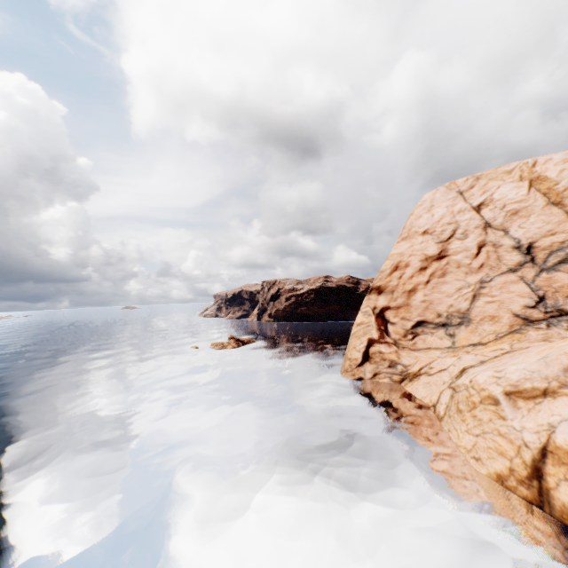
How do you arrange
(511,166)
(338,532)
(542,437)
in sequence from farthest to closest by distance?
(511,166) → (542,437) → (338,532)

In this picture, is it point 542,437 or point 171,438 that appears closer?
point 542,437

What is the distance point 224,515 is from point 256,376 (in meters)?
22.6

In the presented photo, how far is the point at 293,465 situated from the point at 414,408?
43.2 ft

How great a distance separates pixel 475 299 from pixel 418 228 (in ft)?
49.4

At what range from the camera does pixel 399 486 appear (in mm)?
15203

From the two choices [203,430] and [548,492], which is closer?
[548,492]

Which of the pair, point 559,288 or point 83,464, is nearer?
point 83,464

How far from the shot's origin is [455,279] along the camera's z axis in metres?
38.4

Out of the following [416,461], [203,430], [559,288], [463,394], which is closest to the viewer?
[416,461]

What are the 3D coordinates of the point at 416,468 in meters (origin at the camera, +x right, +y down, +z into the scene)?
(7.79, 10.81, 16.67)

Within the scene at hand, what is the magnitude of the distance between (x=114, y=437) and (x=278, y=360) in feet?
83.0

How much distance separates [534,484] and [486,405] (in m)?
4.47

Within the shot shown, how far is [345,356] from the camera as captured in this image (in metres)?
38.2

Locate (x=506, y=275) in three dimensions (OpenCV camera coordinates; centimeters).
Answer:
(2688, -102, 3434)

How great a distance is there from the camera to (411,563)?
11.0m

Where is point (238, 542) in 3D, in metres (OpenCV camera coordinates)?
(-1.97, 11.15, 12.24)

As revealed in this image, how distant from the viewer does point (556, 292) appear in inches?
1191

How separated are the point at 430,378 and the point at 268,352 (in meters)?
28.3

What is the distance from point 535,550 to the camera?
37.1 feet

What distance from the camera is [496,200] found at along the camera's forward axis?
39.1 metres

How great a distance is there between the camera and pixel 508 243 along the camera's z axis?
3569cm

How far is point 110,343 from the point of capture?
6775 cm
